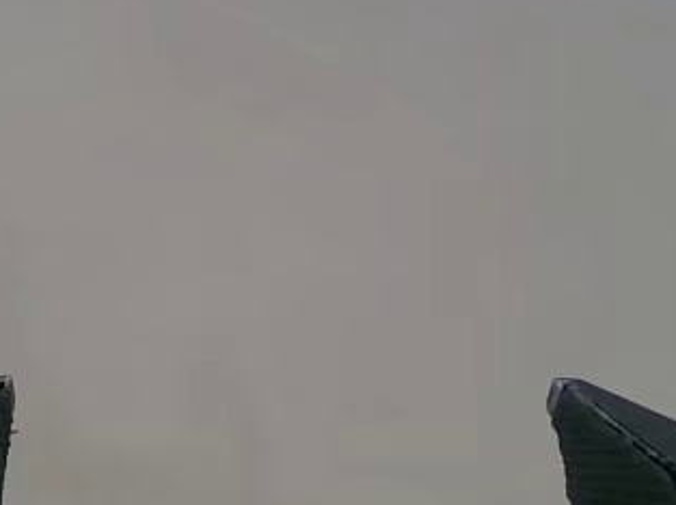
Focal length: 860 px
depth reading for the spot at pixel (5, 437): 3.8 inches
the spot at pixel (670, 480) distance from lens: 3.3 inches
depth at the spot at pixel (631, 499): 3.5 inches
depth to the spot at pixel (566, 389): 4.2 inches
